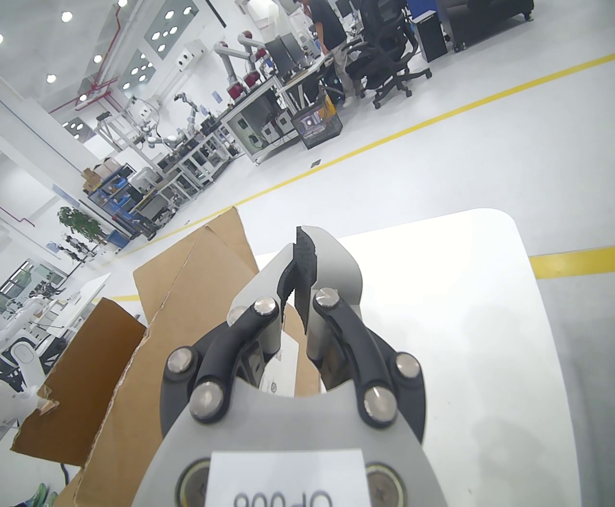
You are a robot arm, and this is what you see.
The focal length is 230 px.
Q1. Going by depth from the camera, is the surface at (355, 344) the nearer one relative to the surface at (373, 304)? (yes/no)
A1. yes

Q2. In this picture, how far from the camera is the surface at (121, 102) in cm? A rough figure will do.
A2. 554cm

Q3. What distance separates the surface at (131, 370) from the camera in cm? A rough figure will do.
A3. 14cm

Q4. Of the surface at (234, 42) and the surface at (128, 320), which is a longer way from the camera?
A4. the surface at (234, 42)

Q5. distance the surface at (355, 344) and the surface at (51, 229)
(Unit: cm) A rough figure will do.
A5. 658cm

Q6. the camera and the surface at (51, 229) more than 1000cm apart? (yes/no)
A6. no

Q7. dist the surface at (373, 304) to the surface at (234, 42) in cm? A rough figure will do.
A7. 595cm

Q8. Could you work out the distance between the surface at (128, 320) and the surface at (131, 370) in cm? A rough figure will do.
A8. 34cm

